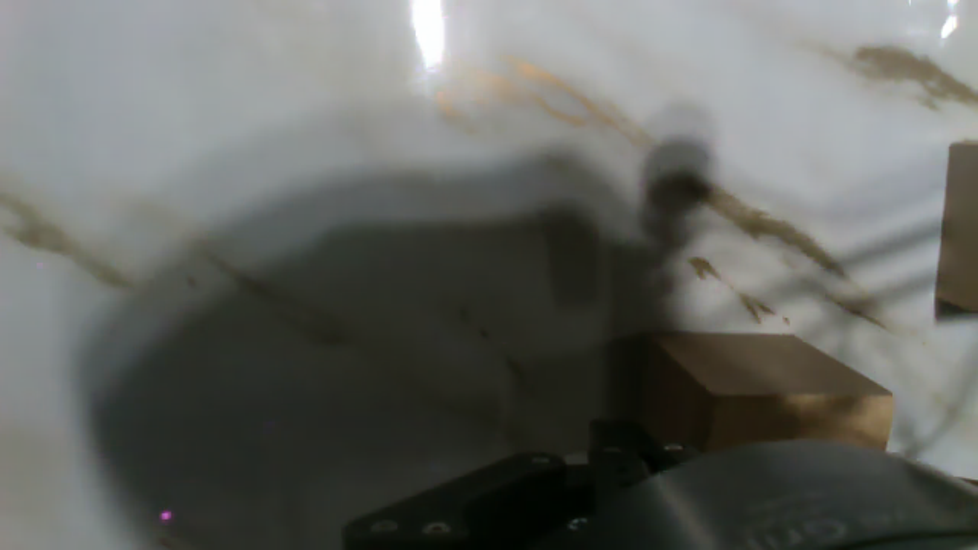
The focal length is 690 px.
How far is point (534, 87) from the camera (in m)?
0.227
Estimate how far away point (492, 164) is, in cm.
23.1
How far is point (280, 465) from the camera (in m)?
0.245
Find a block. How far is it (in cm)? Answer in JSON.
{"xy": [738, 388], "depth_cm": 18.6}
